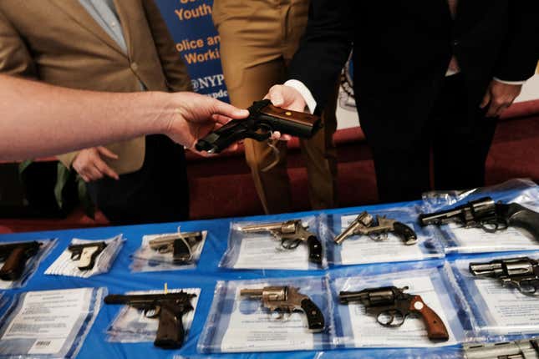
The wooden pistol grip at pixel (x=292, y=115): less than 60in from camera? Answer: Yes.
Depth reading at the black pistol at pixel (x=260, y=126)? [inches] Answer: 32.5
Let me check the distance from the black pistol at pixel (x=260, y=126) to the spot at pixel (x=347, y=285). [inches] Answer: 11.4
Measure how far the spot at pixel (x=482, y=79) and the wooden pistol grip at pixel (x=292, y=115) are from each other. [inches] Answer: 14.1
